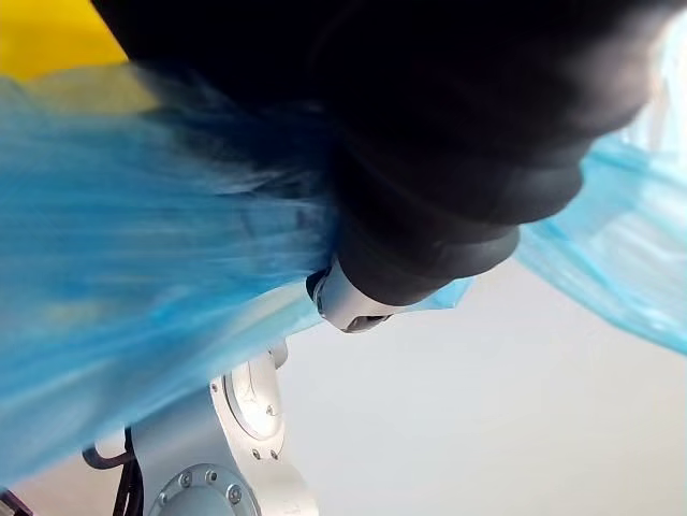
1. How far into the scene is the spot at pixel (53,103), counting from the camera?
0.16 m.
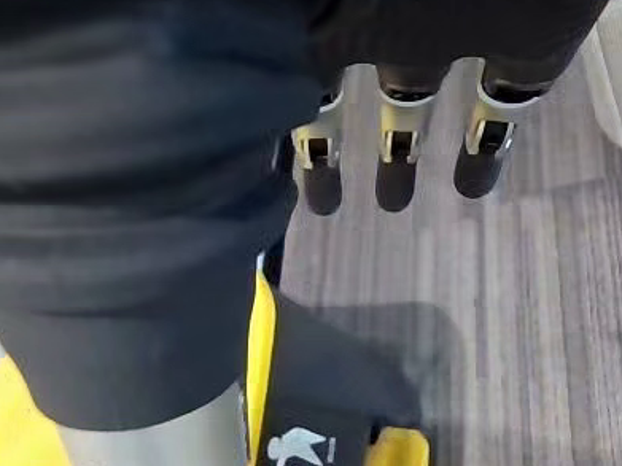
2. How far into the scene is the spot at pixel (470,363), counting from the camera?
0.66 m.
